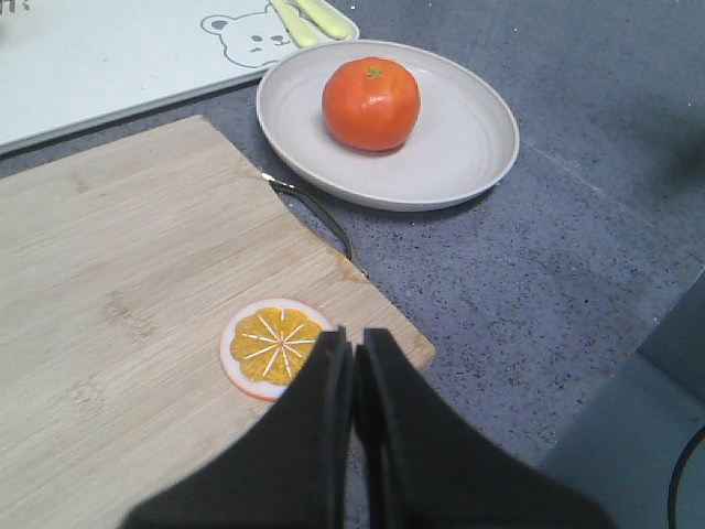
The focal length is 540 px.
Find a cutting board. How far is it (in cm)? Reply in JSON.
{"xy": [138, 239], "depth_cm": 30.8}
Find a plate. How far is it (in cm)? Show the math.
Pixel: (461, 148)
Edge pixels: (258, 90), (514, 160)
Apparent size = √((514 − 258)² + (160 − 90)²) = 265 px
Physical size ≈ 19.4 cm
Distance from the camera = focal length × physical size / apparent size = 540 × 19.4 / 265 = 39.5 cm
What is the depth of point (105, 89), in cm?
41.0
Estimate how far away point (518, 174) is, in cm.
42.4
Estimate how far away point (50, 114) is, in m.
0.383
